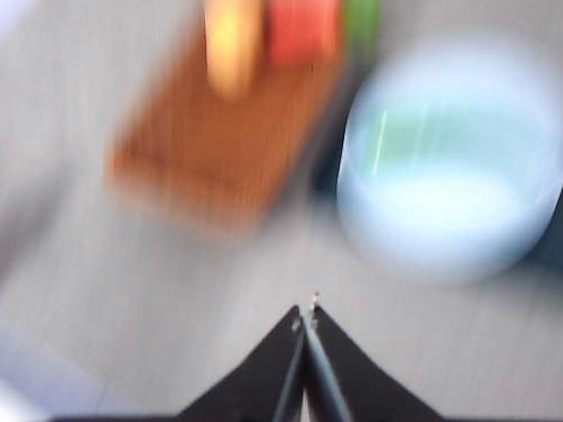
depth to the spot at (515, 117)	48.4 centimetres.
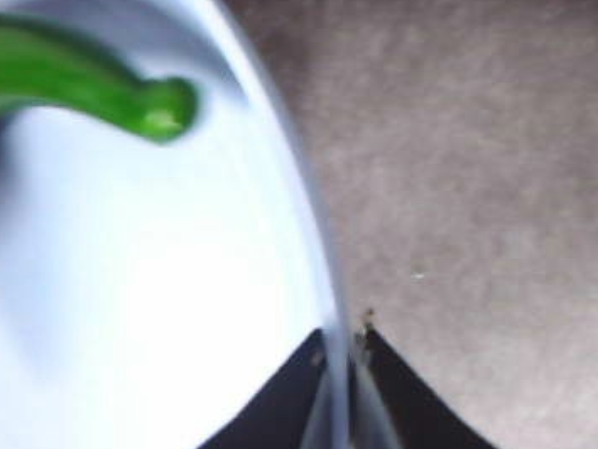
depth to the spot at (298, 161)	11.3 centimetres.
